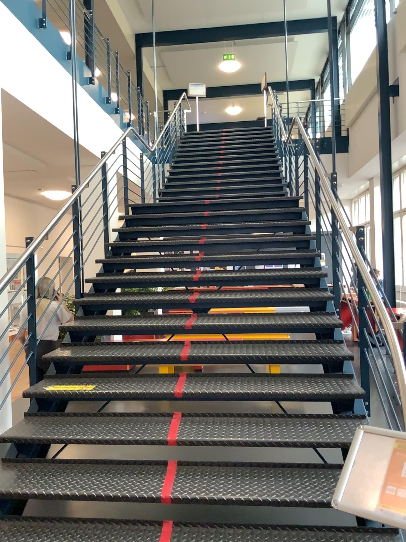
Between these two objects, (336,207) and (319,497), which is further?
(336,207)

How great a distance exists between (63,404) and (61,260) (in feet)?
3.98

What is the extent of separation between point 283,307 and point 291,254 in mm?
939

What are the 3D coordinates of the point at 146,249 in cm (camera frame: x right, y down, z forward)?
(-57, -15, 456)

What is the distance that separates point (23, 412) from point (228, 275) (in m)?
2.04

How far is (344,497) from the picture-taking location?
1.32m

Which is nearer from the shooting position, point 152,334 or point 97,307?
point 152,334

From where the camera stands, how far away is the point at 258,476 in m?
2.38

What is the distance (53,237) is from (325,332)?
222 cm

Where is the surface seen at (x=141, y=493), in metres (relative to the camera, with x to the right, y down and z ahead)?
(-0.30, 1.13, 2.23)

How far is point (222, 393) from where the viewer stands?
2947 mm

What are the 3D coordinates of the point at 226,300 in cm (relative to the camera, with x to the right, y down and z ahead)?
(20, 30, 373)

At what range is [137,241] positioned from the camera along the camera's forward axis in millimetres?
4703

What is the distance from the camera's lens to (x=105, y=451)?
8.36 ft

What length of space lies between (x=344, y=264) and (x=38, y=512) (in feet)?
9.03

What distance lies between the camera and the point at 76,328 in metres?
3.70

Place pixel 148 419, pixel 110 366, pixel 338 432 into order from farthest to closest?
pixel 110 366
pixel 148 419
pixel 338 432

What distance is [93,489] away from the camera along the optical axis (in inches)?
90.0

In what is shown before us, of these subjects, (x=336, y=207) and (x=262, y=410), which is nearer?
(x=262, y=410)

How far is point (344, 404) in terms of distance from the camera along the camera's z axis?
9.00 ft

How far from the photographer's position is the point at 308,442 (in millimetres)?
2477

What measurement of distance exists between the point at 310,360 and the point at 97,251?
7.68 ft

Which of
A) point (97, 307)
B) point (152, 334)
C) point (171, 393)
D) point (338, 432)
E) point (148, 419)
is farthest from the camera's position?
point (97, 307)
